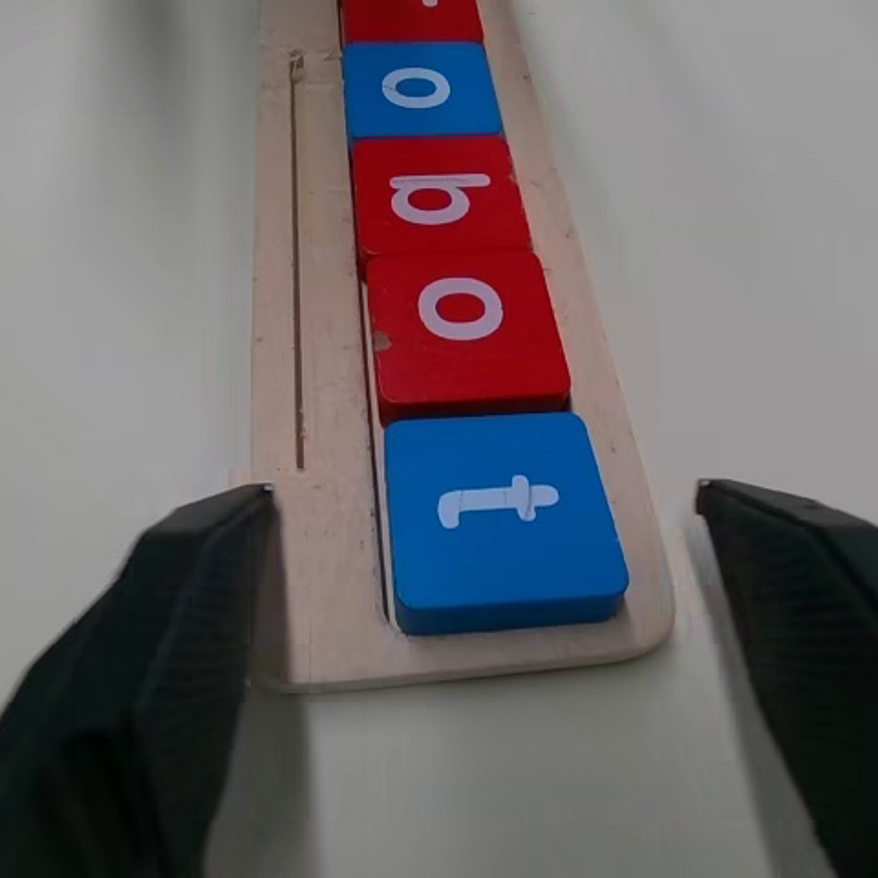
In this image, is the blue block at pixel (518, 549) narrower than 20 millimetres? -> No.
